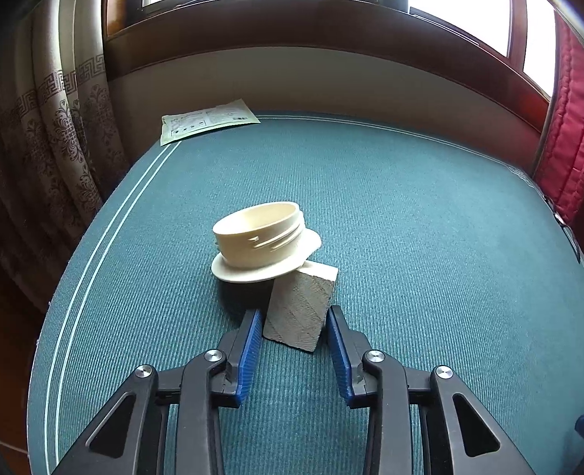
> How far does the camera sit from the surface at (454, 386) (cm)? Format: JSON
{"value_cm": 5.3}
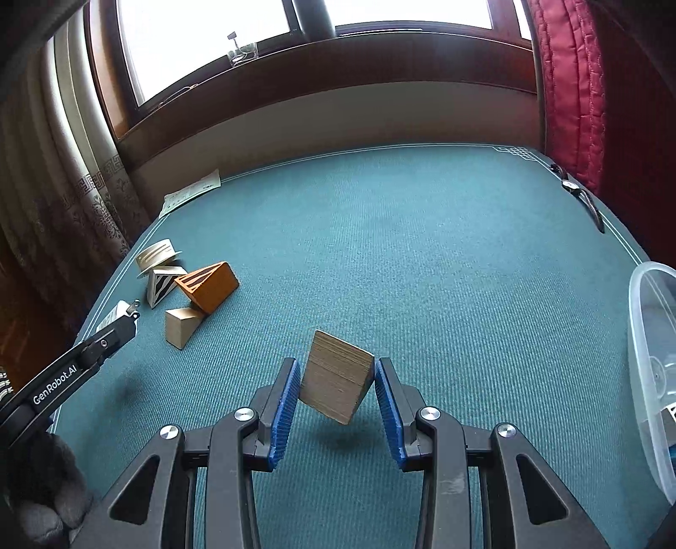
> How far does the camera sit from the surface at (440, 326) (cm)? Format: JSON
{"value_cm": 16.0}
